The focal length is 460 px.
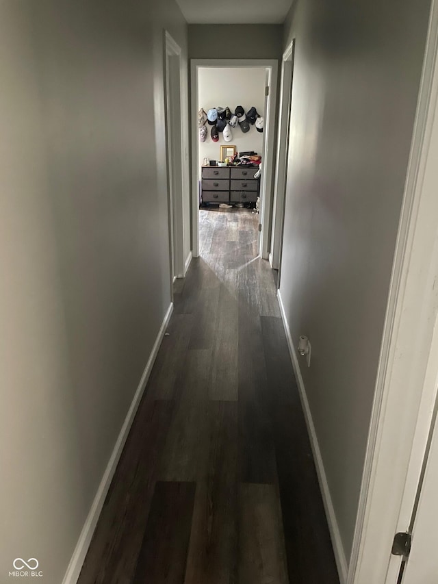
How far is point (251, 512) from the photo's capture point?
70.5 inches

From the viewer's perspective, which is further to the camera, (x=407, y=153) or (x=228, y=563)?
(x=228, y=563)

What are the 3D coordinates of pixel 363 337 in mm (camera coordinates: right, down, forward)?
(443, 138, 1393)

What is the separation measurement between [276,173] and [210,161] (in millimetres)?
3443

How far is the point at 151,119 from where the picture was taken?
8.78 feet

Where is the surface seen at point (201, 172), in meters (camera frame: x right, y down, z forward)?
(-0.30, -2.03, 7.75)

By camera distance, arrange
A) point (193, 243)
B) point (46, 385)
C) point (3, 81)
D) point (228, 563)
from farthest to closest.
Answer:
point (193, 243), point (228, 563), point (46, 385), point (3, 81)

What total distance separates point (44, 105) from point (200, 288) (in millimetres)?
2954

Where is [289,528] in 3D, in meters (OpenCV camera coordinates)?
(0.27, 0.89, 1.72)

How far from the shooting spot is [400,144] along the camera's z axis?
1108 millimetres

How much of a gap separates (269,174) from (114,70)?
2981mm

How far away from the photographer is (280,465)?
80.4 inches

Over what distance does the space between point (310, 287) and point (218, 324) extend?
1.15 m

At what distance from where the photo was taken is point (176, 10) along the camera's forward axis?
3.47 metres

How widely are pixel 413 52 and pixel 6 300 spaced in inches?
42.8

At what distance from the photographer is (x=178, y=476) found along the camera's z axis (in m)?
1.96

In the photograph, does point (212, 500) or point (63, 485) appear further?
point (212, 500)

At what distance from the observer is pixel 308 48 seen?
2.65 m

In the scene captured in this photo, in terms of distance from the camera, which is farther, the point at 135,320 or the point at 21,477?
the point at 135,320

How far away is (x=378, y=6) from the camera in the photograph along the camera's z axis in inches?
51.3

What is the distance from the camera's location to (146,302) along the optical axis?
105 inches

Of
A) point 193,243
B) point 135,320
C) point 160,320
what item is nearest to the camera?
point 135,320

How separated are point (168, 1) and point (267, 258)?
2644 millimetres
